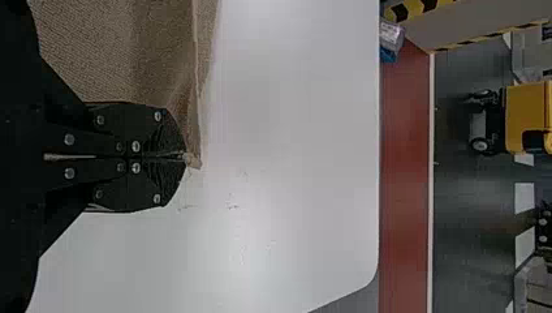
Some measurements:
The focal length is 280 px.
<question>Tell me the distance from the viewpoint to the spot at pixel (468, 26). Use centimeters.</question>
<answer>I'd estimate 205.9 centimeters.</answer>
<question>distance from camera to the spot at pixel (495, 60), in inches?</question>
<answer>The depth is 170.2 inches.</answer>
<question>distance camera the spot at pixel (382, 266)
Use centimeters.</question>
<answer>201.8 centimeters from the camera.</answer>
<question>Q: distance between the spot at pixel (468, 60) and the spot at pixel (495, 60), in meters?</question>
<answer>Somewhere around 1.396 meters.</answer>
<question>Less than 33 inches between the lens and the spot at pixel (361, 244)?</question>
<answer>yes</answer>
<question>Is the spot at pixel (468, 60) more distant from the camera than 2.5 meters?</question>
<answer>yes</answer>
